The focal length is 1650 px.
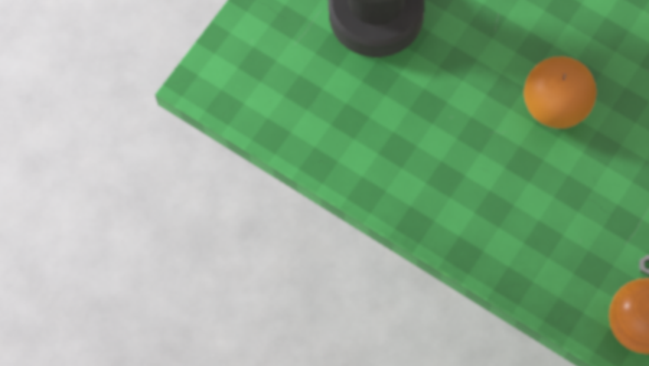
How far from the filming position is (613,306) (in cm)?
144.2

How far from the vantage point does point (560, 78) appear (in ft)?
4.906

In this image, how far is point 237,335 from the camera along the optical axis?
7.046 ft

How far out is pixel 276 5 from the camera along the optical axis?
1596mm
